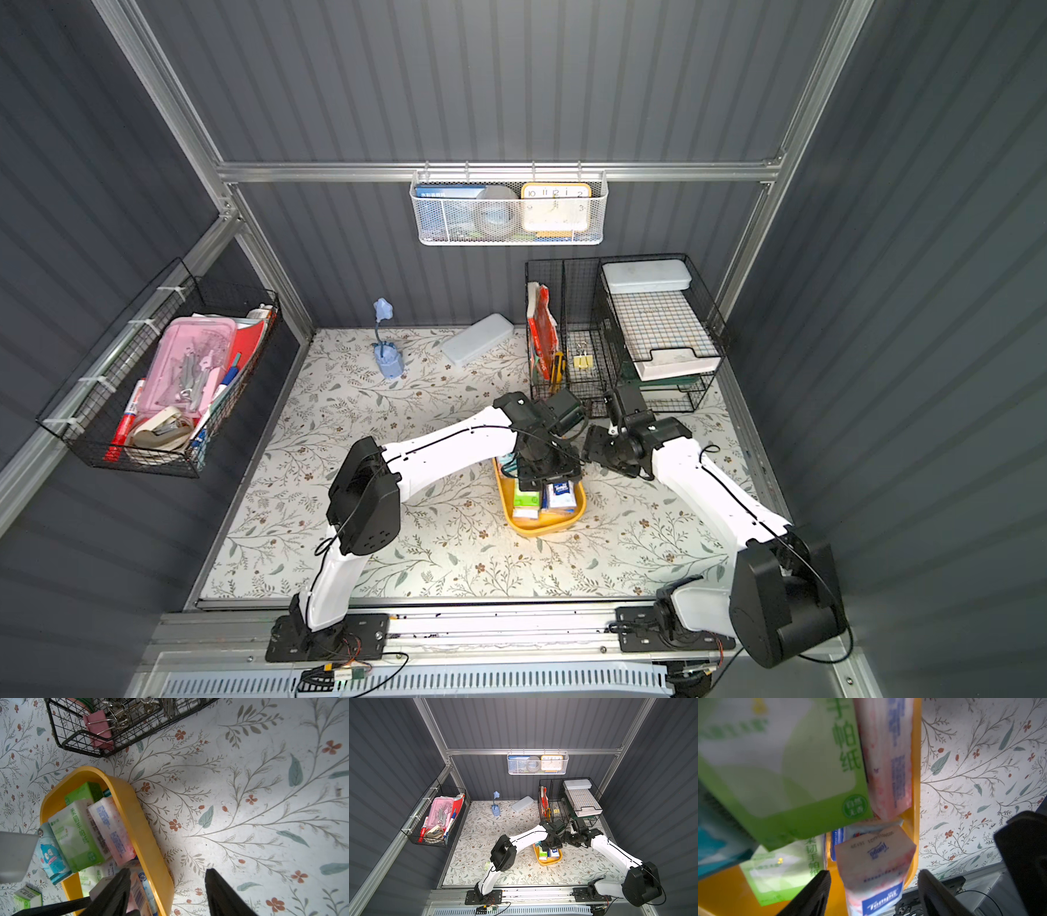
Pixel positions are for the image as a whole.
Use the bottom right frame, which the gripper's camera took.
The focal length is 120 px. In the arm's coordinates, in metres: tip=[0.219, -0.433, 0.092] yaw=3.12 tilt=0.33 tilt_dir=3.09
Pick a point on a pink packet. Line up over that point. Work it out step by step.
Pink packet: at (875, 857)
Spot straight below the gripper: (872, 876)
Error right in the image ≈ -0.001 m
Error up in the image ≈ 0.027 m
Image right, in the arm's axes = (cos(yaw), sin(yaw)) = (cos(3.12), sin(3.12)) = (-1.000, 0.022)
Image up, in the arm's axes = (-sin(yaw), cos(yaw)) = (-0.022, -1.000)
Move = error right · image right + error up · image up = -0.001 · (-1.000, 0.022) + 0.027 · (-0.022, -1.000) = (0.000, -0.027) m
New position = tip + move = (0.219, -0.433) + (0.000, -0.027) = (0.219, -0.460) m
Length of the move = √(0.000² + (-0.027)²) = 0.027 m
Lined up before the move (within 0.02 m)? 0.027 ≥ 0.02, so no
